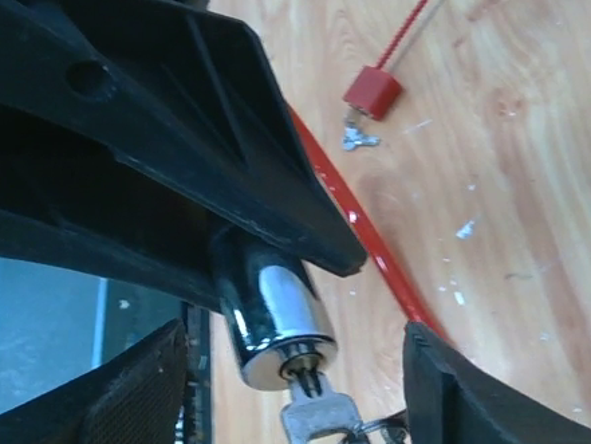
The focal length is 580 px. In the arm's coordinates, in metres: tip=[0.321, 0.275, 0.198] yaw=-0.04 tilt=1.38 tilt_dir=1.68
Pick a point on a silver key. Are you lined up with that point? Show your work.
Silver key: pixel (319, 416)
Going straight down, the gripper lands at: (297, 335)
Offset right in the image ≈ 0.013 m
Offset up in the image ≈ -0.024 m
Image right, in the arm's axes = (cos(yaw), sin(yaw)) = (cos(-0.04), sin(-0.04)) = (0.999, -0.040)
Image up, in the arm's axes = (-sin(yaw), cos(yaw)) = (0.040, 0.999)
Move = offset right * image right + offset up * image up = 0.013 * (0.999, -0.040) + (-0.024) * (0.040, 0.999) = (0.012, -0.024) m
Goal = tip + move = (0.321, 0.275) + (0.012, -0.024) = (0.333, 0.251) m
Distance to move = sqrt(0.012^2 + (-0.024)^2) = 0.027 m
Lined up (within 0.02 m)? 0.027 >= 0.02, so no
